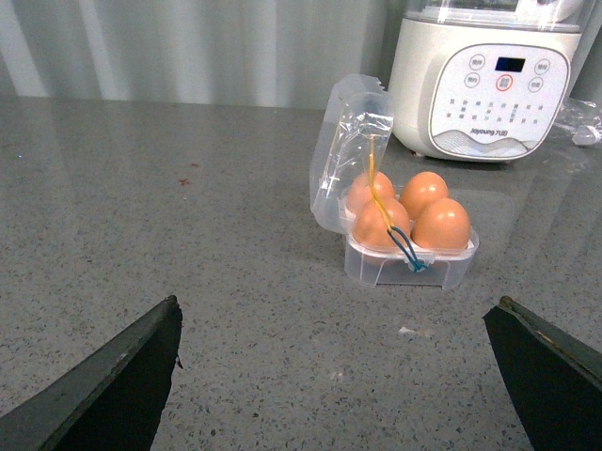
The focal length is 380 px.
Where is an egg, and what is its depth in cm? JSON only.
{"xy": [442, 225], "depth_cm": 26.6}
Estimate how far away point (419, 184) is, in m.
0.310
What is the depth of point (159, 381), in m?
0.087
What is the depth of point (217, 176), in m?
0.448
